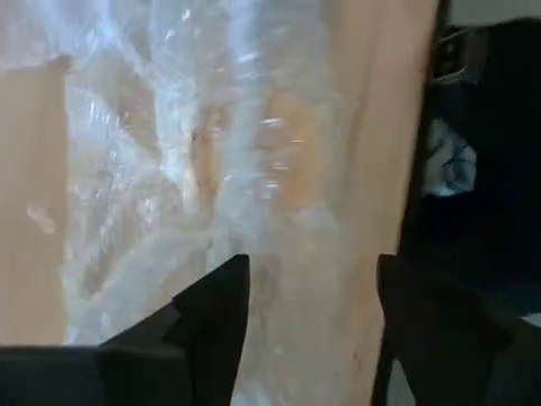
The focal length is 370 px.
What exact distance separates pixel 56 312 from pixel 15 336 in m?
0.032

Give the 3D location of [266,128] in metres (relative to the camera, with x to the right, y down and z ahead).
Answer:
(-0.003, -0.069, 0.340)

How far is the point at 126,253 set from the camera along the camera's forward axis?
12.00 inches

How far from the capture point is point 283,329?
1.165ft

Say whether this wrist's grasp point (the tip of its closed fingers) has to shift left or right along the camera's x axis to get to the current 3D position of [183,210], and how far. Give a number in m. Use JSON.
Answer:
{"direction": "left", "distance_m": 0.089}

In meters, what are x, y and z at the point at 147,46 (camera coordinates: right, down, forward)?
(-0.101, -0.129, 0.304)

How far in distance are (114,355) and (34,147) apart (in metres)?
0.300

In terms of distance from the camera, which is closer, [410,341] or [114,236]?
[410,341]

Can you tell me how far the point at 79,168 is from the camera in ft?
0.954

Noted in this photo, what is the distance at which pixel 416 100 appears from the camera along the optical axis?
1.297 ft

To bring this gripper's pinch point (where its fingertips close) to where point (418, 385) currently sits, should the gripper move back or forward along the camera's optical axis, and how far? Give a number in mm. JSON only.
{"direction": "back", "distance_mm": 28}

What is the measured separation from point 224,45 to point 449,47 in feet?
0.754

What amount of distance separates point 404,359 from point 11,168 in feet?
0.988

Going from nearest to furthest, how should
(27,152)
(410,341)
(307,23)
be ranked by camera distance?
(410,341) < (27,152) < (307,23)

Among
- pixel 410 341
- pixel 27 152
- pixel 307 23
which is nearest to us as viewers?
pixel 410 341

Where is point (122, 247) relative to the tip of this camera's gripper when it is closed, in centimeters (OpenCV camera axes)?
(-13.6, 1.6, 19.5)

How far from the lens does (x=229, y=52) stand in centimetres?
32.6

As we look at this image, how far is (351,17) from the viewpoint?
0.365 meters

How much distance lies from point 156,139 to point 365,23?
0.791ft

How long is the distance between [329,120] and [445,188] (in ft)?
0.551

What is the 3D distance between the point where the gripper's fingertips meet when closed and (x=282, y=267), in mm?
246

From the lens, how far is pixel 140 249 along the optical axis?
0.308 metres

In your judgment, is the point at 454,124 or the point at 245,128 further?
the point at 454,124

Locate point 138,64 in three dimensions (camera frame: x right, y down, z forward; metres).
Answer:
(-0.108, -0.113, 0.302)

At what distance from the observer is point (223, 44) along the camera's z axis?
0.324 metres

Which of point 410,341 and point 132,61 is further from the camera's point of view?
point 132,61

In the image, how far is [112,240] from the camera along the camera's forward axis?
30.1 cm
